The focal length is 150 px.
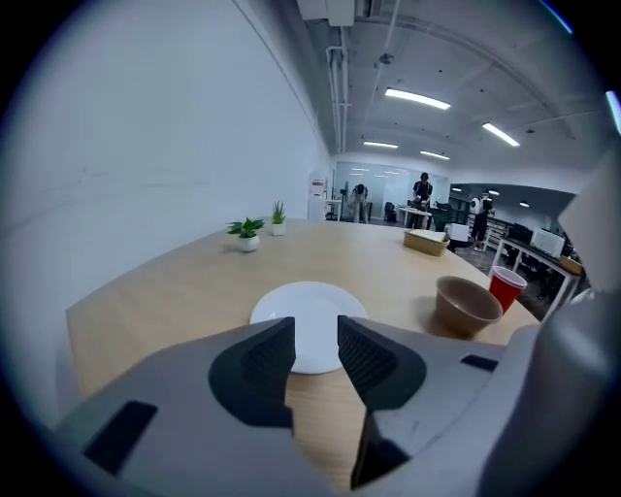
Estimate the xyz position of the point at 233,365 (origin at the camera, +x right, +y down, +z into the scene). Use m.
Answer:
(-0.031, 0.046, 0.043)

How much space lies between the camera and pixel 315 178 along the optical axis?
254.7 cm

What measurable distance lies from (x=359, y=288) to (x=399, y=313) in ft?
0.27

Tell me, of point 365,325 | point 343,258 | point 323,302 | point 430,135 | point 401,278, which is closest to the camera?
point 365,325

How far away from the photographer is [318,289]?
0.24 metres

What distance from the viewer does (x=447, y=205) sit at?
2.17 m

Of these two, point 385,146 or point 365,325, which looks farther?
point 385,146

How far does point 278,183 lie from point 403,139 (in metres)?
5.26

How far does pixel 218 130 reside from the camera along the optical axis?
508 millimetres

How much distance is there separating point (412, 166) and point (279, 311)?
591.6 centimetres

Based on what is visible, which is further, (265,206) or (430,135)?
(430,135)

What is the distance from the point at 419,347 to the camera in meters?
0.04

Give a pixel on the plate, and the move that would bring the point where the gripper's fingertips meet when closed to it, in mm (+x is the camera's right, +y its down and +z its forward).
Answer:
(308, 311), offset (-17, 39, 90)

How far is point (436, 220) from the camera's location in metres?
2.08

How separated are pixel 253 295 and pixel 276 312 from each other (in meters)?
0.06

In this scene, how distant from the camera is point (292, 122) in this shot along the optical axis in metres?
1.37

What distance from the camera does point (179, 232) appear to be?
0.43 metres

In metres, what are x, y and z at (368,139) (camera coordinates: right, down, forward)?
(1.827, -3.632, 4.139)
